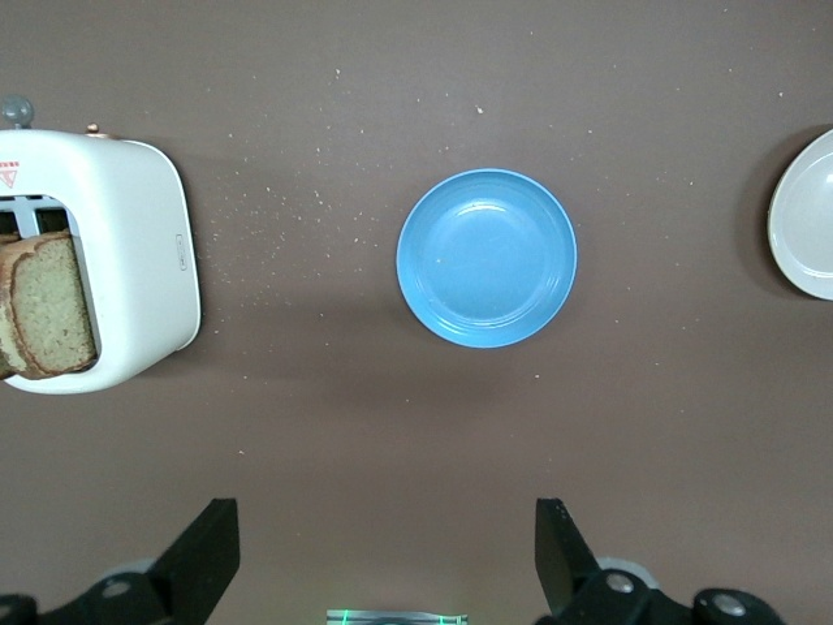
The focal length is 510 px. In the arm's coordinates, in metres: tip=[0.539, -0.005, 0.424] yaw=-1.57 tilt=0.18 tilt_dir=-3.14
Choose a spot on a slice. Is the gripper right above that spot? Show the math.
Slice: at (47, 341)
Going straight down, the gripper lands at: (411, 275)
Offset right in the picture ≈ -0.274 m
Offset up in the picture ≈ -0.011 m
Picture right, in the arm's axes = (cos(yaw), sin(yaw)) = (cos(-1.57), sin(-1.57)) = (0.001, -1.000)
Picture up, in the arm's axes = (-sin(yaw), cos(yaw)) = (1.000, 0.001)
Move = offset right × picture right + offset up × picture up = -0.274 × (0.001, -1.000) + (-0.011) × (1.000, 0.001) = (-0.011, 0.274) m
Goal = tip + move = (0.539, -0.005) + (-0.011, 0.274) = (0.528, 0.269) m
Distance to move = √((-0.011)² + 0.274²) = 0.274 m
Lined up (within 0.02 m)? 0.274 ≥ 0.02, so no
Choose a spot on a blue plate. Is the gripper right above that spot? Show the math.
Blue plate: at (487, 257)
Going straight down, the gripper lands at: (411, 275)
Offset right in the picture ≈ 0.087 m
Offset up in the picture ≈ 0.018 m
Picture right, in the arm's axes = (cos(yaw), sin(yaw)) = (cos(-1.57), sin(-1.57)) = (0.001, -1.000)
Picture up, in the arm's axes = (-sin(yaw), cos(yaw)) = (1.000, 0.001)
Move = offset right × picture right + offset up × picture up = 0.087 × (0.001, -1.000) + 0.018 × (1.000, 0.001) = (0.018, -0.087) m
Goal = tip + move = (0.539, -0.005) + (0.018, -0.087) = (0.557, -0.092) m
Distance to move = √(0.018² + (-0.087)²) = 0.089 m
Lined up (within 0.02 m)? 0.089 ≥ 0.02, so no
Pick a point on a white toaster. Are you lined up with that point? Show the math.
White toaster: at (113, 189)
Going straight down, the gripper lands at: (411, 275)
Offset right in the picture ≈ -0.246 m
Offset up in the picture ≈ 0.100 m
Picture right, in the arm's axes = (cos(yaw), sin(yaw)) = (cos(-1.57), sin(-1.57)) = (0.001, -1.000)
Picture up, in the arm's axes = (-sin(yaw), cos(yaw)) = (1.000, 0.001)
Move = offset right × picture right + offset up × picture up = -0.246 × (0.001, -1.000) + 0.100 × (1.000, 0.001) = (0.100, 0.246) m
Goal = tip + move = (0.539, -0.005) + (0.100, 0.246) = (0.639, 0.241) m
Distance to move = √(0.100² + 0.246²) = 0.266 m
Lined up (within 0.02 m)? 0.266 ≥ 0.02, so no
